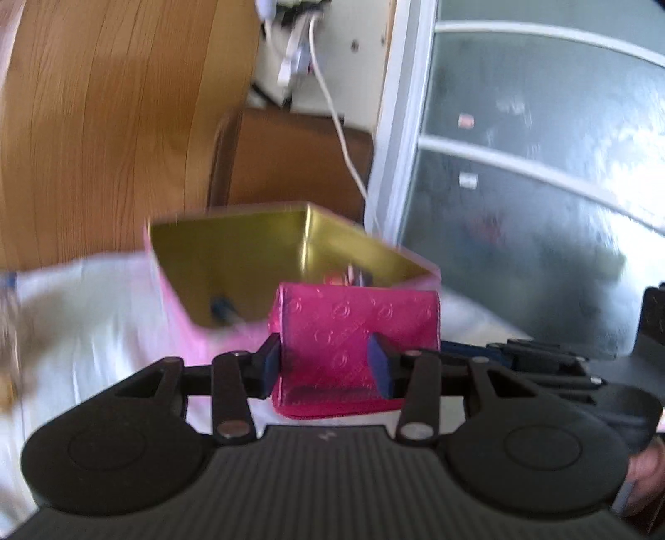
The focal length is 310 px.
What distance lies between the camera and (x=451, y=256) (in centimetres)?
59.6

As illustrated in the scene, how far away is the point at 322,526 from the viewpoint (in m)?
0.036

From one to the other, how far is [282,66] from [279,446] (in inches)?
22.08

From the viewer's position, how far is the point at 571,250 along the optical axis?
1.309 feet

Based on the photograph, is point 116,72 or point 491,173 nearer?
point 116,72

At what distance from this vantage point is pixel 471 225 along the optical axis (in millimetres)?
549

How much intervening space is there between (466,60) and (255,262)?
1.857ft

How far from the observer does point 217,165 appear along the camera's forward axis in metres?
0.468

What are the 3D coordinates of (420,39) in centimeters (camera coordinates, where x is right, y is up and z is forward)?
(21.0, 50.4, 52.5)

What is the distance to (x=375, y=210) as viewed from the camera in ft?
2.343

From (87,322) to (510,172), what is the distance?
664 mm

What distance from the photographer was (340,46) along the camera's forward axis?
52.3cm

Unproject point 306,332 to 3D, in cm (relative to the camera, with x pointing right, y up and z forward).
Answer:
(-0.8, -3.0, 14.1)

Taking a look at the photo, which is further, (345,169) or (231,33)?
(345,169)

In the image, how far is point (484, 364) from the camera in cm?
8.5

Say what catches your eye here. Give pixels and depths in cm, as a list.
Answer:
- open pink gold-lined tin (233,266): 45.2 cm

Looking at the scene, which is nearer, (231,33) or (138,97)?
(138,97)

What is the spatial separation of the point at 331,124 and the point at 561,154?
0.437 meters
